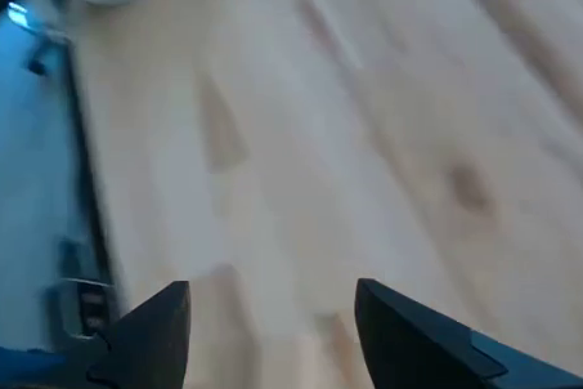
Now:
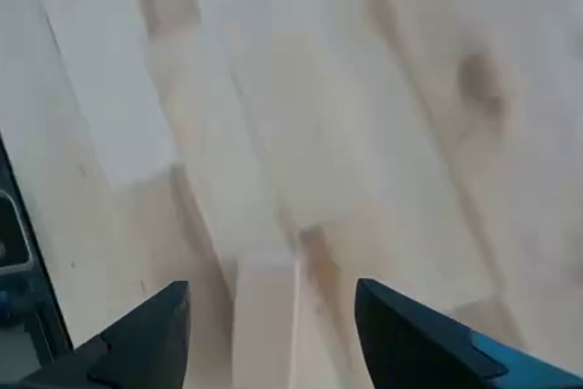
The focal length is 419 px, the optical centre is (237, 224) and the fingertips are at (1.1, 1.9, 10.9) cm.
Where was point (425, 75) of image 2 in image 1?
[418, 185]
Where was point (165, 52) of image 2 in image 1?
[221, 181]
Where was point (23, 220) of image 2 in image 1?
[111, 299]
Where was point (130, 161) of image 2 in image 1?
[197, 262]
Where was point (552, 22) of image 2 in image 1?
[525, 132]
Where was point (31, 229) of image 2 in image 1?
[116, 306]
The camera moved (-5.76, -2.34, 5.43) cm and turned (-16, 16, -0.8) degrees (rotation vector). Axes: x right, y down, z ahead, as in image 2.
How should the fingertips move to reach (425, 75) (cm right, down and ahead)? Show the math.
Match in image 1: (418, 185)
Lens distortion: small
Without the rotation = (418, 185) rotated by (16, -16, 0.8) degrees = (299, 70)
Parallax in x = 299 - 425 = -126 px
Pixels from centre = 299 - 237 = 62 px
Depth = (focal length * move right - pixels from centre * move ahead) / parallax = (419 * (-5.76) - 62 * 5.43) / (-126) = (-2413.44 - 336.66) / (-126) = -2750.1 / (-126) = 21.8 cm
Right of the camera = (x - centre x) * depth / focal length = (425 - 237) * 21.8 / 419 = 9.8 cm
Down from the camera = (y - centre y) * depth / focal length = (75 - 224) * 21.8 / 419 = -7.8 cm
From the fingertips = (right, down, depth) - fingertips = (9.8, -7.8, 21.8) - (1.1, 1.9, 10.9) = (8.7, -9.7, 10.9) cm
If I closed now, would that point be between the fingertips? no
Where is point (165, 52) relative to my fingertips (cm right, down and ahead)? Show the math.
Match in image 1: (221, 181)
Lens distortion: small
Without the rotation = (221, 181) rotated by (16, -16, 0.8) degrees = (94, 48)
Parallax in x = 94 - 165 = -71 px
Pixels from centre = 94 - 237 = -143 px
Depth = (focal length * move right - pixels from centre * move ahead) / parallax = (419 * (-5.76) - (-143) * 5.43) / (-71) = (-2413.44 - (-776.49)) / (-71) = -1636.95 / (-71) = 23.1 cm
Right of the camera = (x - centre x) * depth / focal length = (165 - 237) * 23.1 / 419 = -4.0 cm
Down from the camera = (y - centre y) * depth / focal length = (52 - 224) * 23.1 / 419 = -9.5 cm
From the fingertips = (right, down, depth) - fingertips = (-4.0, -9.5, 23.1) - (1.1, 1.9, 10.9) = (-5.1, -11.4, 12.2) cm
If I closed now, would that point be between the fingertips? no
